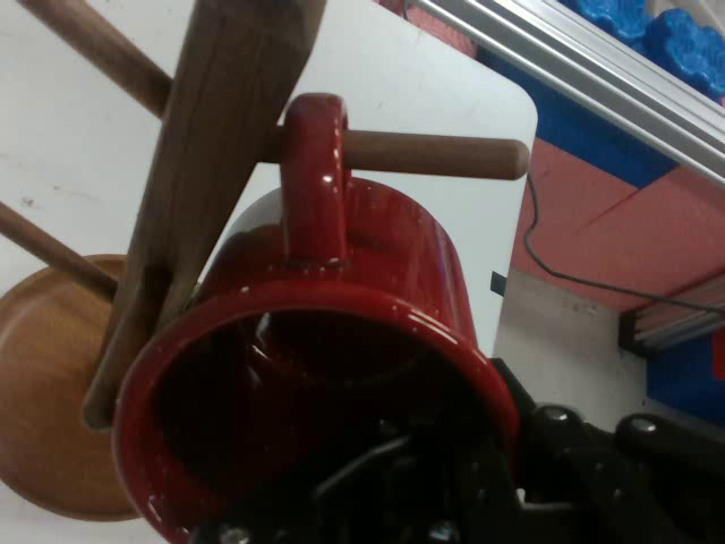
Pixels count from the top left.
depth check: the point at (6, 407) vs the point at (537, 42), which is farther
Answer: the point at (537, 42)
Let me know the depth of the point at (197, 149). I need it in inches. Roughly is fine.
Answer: 6 inches
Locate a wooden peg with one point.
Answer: (442, 153)
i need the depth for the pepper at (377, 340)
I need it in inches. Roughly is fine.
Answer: no pepper in this image
